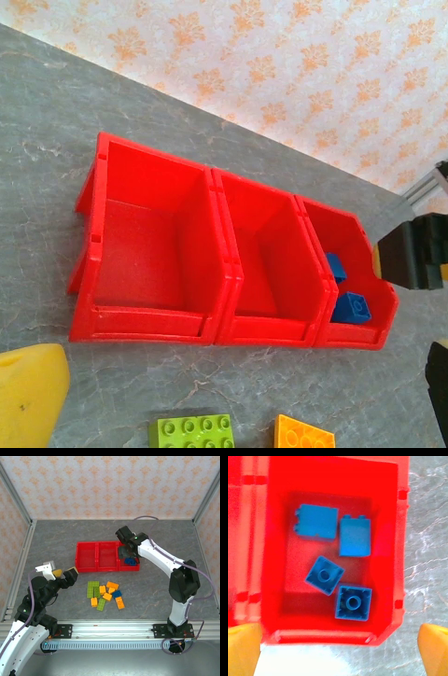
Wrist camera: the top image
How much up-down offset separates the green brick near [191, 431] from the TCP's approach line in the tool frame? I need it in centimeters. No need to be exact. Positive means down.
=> +19
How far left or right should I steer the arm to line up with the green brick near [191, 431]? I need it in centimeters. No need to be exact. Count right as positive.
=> -4
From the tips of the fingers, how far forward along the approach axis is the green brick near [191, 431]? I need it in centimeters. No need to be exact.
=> 11
